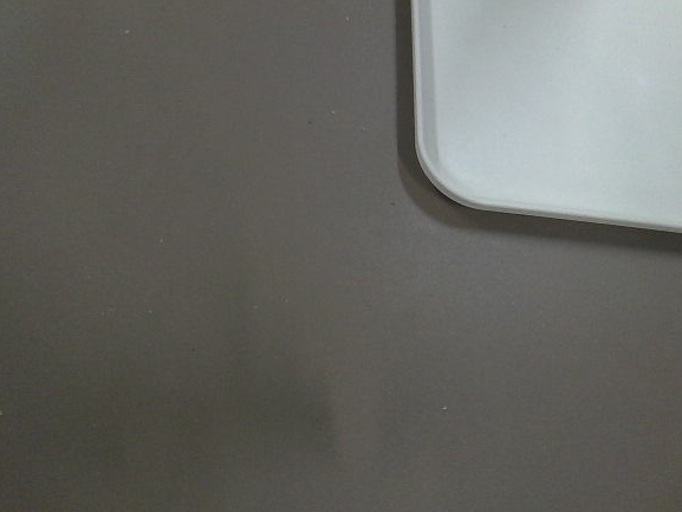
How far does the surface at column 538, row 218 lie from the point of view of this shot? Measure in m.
Measured from the camera, the surface at column 538, row 218 is 0.29 m away.

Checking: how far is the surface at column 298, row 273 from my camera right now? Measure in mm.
The camera is separated from the surface at column 298, row 273 by 251 mm.

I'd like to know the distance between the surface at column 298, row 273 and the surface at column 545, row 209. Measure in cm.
The segment joining the surface at column 298, row 273 and the surface at column 545, row 209 has a length of 13 cm.

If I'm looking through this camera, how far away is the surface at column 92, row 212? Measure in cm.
The z-distance from the camera to the surface at column 92, row 212 is 24 cm.

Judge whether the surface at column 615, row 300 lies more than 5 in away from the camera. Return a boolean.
true

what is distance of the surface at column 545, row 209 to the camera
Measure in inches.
The surface at column 545, row 209 is at a depth of 11 in.

